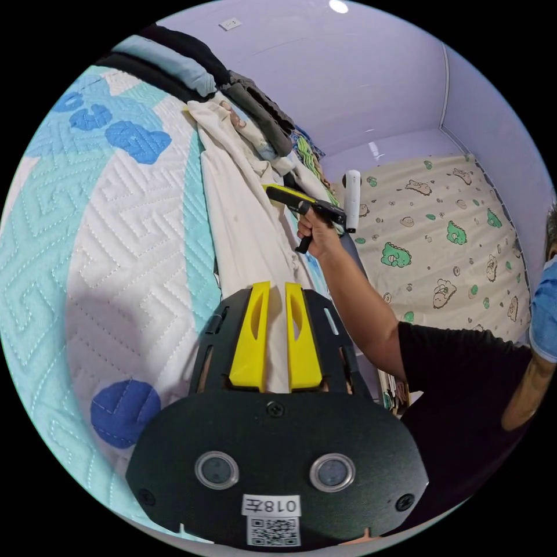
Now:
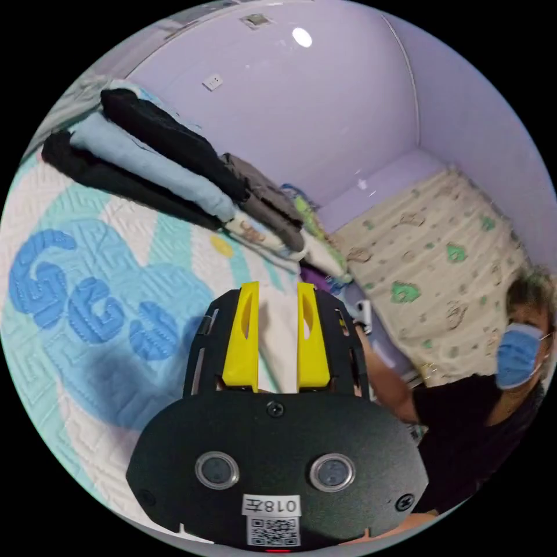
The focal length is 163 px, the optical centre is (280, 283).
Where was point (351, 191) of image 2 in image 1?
[360, 148]
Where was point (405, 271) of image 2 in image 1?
[401, 235]
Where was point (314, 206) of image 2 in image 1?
[318, 152]
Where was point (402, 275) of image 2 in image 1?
[397, 239]
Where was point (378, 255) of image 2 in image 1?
[376, 212]
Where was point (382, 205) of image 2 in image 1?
[389, 166]
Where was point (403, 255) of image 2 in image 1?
[402, 218]
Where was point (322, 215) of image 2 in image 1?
[325, 164]
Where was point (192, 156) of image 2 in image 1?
moved
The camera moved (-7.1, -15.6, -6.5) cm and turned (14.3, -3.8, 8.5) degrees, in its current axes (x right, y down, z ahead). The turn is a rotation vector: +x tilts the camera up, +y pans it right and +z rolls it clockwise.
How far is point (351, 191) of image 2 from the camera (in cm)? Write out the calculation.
Same point in image 1: (360, 148)
Lens distortion: too large to triangulate
Depth ≈ 158.9 cm
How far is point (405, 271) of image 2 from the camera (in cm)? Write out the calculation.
Same point in image 1: (401, 235)
Lens distortion: too large to triangulate
Depth ≈ 111.7 cm
